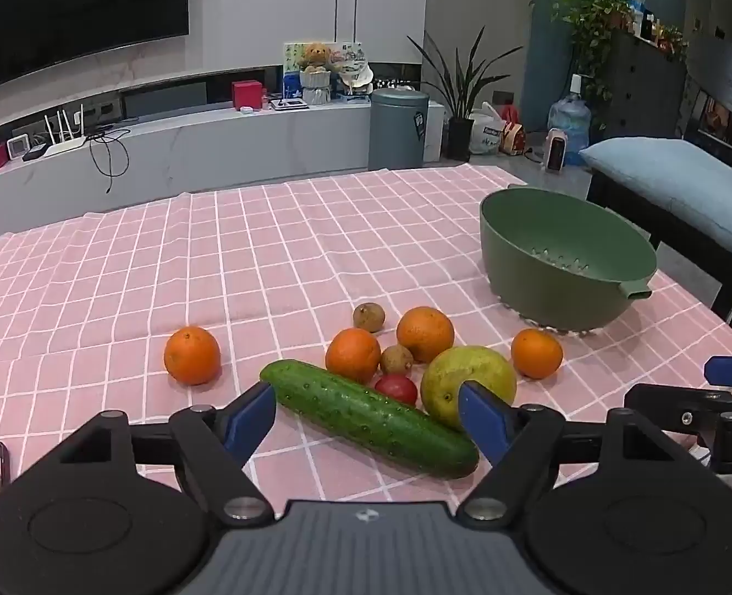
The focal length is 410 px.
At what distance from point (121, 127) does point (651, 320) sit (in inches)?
76.59

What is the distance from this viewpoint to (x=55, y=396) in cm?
26.7

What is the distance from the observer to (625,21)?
1.879 metres

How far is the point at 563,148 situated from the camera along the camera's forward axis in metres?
1.956

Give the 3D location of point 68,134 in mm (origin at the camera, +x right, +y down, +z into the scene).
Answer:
(-1323, -721, 1355)

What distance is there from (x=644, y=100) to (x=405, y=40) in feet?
6.076

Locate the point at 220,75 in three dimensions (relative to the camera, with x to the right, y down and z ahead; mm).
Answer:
(-677, -1032, 1619)

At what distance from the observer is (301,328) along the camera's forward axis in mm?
354

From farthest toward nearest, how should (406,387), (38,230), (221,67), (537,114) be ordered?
1. (537,114)
2. (221,67)
3. (38,230)
4. (406,387)

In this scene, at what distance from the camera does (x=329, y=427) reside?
25.6 cm

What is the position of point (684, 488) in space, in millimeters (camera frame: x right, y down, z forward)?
(59, 35, 52)

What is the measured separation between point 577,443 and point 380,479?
18.3 centimetres

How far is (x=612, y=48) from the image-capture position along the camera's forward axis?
1920mm

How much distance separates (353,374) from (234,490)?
221 mm

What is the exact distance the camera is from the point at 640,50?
6.411 feet

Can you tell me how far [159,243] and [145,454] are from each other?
45.4 centimetres

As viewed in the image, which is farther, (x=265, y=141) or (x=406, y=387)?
(x=265, y=141)

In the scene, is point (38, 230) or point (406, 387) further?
point (38, 230)

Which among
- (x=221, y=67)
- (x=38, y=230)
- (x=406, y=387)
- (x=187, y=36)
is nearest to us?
(x=406, y=387)

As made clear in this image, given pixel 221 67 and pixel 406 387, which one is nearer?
pixel 406 387

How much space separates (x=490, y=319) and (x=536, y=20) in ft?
8.105

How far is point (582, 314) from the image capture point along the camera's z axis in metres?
0.320

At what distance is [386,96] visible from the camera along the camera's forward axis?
1518 millimetres
